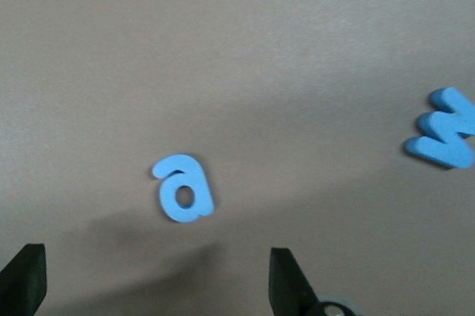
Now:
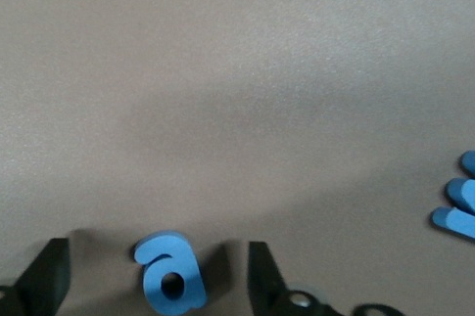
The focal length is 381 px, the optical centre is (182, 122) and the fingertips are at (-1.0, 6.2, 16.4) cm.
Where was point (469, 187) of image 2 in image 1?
[436, 118]
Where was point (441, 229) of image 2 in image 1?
[413, 156]
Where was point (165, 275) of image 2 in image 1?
[179, 189]
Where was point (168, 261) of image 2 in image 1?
[182, 177]
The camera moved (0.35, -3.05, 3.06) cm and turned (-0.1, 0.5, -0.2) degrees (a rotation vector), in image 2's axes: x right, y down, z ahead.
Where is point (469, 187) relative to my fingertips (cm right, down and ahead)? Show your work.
Match in image 1: (436, 118)
Lens distortion: small
With the camera's turn undone = (436, 118) rotated by (0.1, -0.5, 0.2) degrees = (431, 118)
Shift in y = 118 - 187 = -69 px
Pixels from centre = 118 - 122 = -4 px
Depth = (focal length * move down - pixels from centre * move ahead) / shift = (381 * (-3.05) - (-4) * 3.06) / (-69) = (-1162.05 - (-12.24)) / (-69) = -1149.81 / (-69) = 16.7 cm
Right of the camera ≈ 12.8 cm
Down from the camera ≈ 2.9 cm
From the fingertips = (right, down, depth) - fingertips = (12.8, 2.9, 16.7) - (-1.0, 6.2, 16.4) = (13.8, -3.3, 0.3) cm
Would closing now pinch that exact spot? no
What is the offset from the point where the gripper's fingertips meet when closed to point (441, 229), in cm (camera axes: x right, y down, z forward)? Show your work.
Match in image 1: (413, 156)
Lens distortion: small
With the camera's turn undone = (413, 156) rotated by (0.1, -0.5, 0.2) degrees = (408, 156)
Shift in y = 156 - 229 = -73 px
Pixels from centre = 156 - 122 = 34 px
Depth = (focal length * move down - pixels from centre * move ahead) / shift = (381 * (-3.05) - 34 * 3.06) / (-73) = (-1162.05 - 104.04) / (-73) = -1266.09 / (-73) = 17.3 cm
Right of the camera = (x - centre x) * depth / focal length = (441 - 182) * 17.3 / 381 = 11.8 cm
Down from the camera = (y - centre y) * depth / focal length = (229 - 122) * 17.3 / 381 = 4.9 cm
From the fingertips = (right, down, depth) - fingertips = (11.8, 4.9, 17.3) - (-1.0, 6.2, 16.4) = (12.8, -1.3, 0.9) cm
Would closing now pinch that exact spot? no
